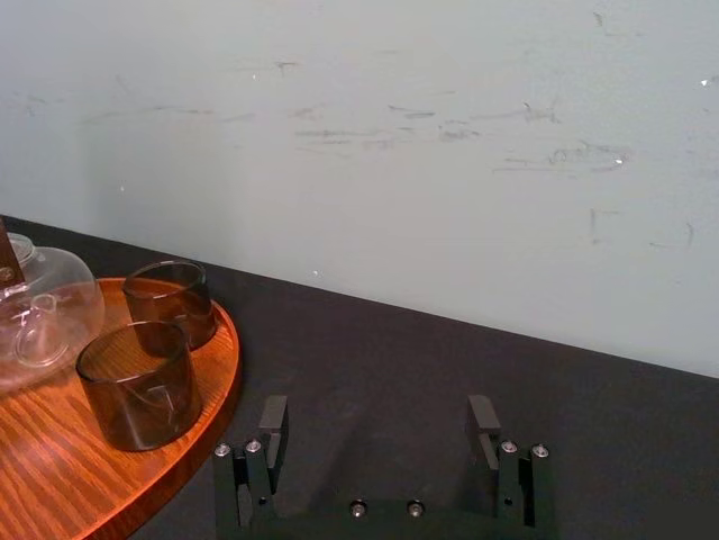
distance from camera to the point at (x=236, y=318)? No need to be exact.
44 cm

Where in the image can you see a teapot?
(x=45, y=316)

